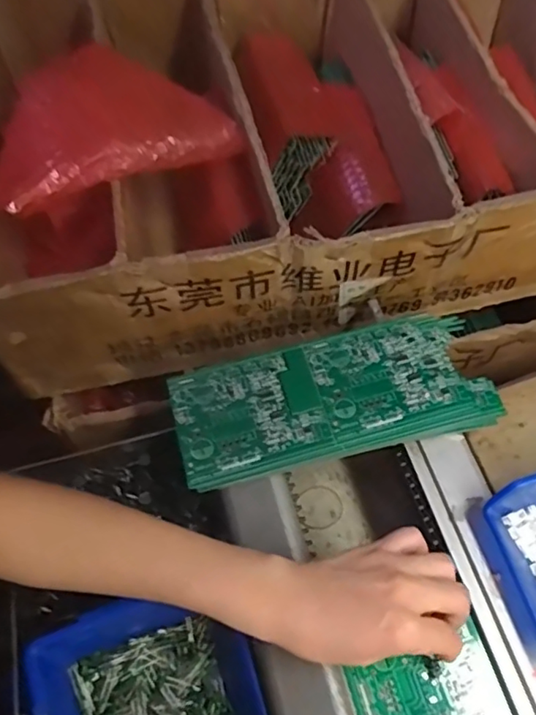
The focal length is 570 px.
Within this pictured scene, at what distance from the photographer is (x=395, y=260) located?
18.61 inches

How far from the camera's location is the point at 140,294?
454mm

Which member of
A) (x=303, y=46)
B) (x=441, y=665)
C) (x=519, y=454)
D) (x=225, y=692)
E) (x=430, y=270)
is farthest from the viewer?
(x=303, y=46)

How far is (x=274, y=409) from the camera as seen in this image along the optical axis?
43.6cm

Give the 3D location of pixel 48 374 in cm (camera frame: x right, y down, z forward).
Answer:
(-18.7, 1.8, 51.9)

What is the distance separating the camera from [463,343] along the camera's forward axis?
22.29 inches

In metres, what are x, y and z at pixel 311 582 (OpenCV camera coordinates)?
(0.027, 0.135, 0.332)

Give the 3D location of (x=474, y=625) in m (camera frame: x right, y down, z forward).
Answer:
(0.142, 0.185, 0.369)

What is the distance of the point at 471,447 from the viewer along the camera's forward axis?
17.62 inches

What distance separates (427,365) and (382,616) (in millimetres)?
207

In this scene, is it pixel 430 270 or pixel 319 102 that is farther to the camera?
pixel 319 102

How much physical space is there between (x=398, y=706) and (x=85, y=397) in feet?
1.32

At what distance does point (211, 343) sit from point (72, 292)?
0.14 m

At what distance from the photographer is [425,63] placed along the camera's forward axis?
2.046 ft

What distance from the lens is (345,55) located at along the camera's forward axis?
2.333 feet

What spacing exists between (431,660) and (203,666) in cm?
16.3

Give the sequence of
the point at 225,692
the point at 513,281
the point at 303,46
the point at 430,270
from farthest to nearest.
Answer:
the point at 303,46 > the point at 513,281 > the point at 430,270 > the point at 225,692

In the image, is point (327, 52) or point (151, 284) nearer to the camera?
point (151, 284)

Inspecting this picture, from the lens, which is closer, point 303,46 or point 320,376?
point 320,376

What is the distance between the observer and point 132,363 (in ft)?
1.76

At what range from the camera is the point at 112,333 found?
0.49m

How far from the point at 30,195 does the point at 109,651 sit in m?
0.33

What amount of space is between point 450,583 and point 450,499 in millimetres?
90
